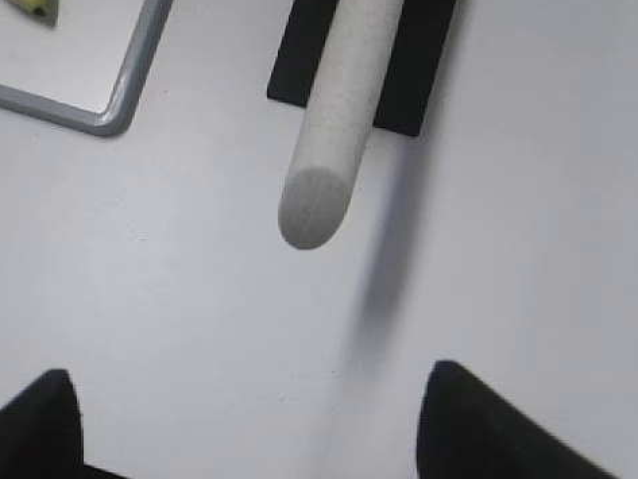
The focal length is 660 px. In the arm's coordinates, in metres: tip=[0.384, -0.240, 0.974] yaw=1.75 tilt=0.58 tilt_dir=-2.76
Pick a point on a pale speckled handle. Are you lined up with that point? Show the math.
Pale speckled handle: at (354, 66)
Going straight down, the gripper lands at: (297, 390)
Error right in the picture ≈ 0.022 m
Error up in the picture ≈ 0.088 m
Picture right, in the arm's axes = (cos(yaw), sin(yaw)) = (cos(1.75), sin(1.75)) = (-0.178, 0.984)
Picture up, in the arm's axes = (-sin(yaw), cos(yaw)) = (-0.984, -0.178)
Move = error right · picture right + error up · picture up = 0.022 · (-0.178, 0.984) + 0.088 · (-0.984, -0.178) = (-0.091, 0.006) m
Goal = tip + move = (0.384, -0.240) + (-0.091, 0.006) = (0.293, -0.234) m
Distance to move = √((-0.091)² + 0.006²) = 0.091 m
Lined up (within 0.02 m)? 0.091 ≥ 0.02, so no
